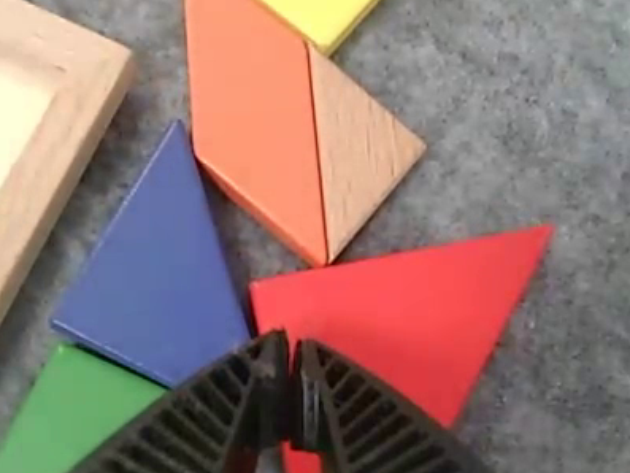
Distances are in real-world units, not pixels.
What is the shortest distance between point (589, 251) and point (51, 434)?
0.120 meters

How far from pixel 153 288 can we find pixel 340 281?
37mm

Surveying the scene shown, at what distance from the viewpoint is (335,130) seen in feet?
0.511

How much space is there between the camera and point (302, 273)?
14.7 cm

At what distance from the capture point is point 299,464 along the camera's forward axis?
141 mm

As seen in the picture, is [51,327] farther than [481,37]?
No

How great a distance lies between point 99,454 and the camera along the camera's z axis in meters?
0.097

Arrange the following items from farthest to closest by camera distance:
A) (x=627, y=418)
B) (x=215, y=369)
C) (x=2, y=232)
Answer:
(x=627, y=418) → (x=2, y=232) → (x=215, y=369)

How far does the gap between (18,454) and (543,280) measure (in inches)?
4.43

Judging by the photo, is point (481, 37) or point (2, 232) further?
point (481, 37)

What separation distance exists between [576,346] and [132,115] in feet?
0.358

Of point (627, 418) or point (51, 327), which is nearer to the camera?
point (51, 327)

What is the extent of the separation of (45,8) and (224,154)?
0.050 meters

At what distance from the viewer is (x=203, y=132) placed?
0.149 m

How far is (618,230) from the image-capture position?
0.167 meters

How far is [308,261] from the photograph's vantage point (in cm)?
15.1

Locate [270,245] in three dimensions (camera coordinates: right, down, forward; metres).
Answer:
(-0.009, 0.002, 0.154)

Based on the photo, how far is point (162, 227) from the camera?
0.143m

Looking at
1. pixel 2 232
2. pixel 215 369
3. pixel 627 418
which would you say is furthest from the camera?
pixel 627 418

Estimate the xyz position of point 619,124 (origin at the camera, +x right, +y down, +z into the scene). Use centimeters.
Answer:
(7.4, -2.7, 17.4)

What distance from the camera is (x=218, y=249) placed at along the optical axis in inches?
5.68

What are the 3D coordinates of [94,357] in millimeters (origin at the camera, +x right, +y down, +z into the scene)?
(-41, 22, 134)

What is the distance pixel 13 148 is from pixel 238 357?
0.066 m
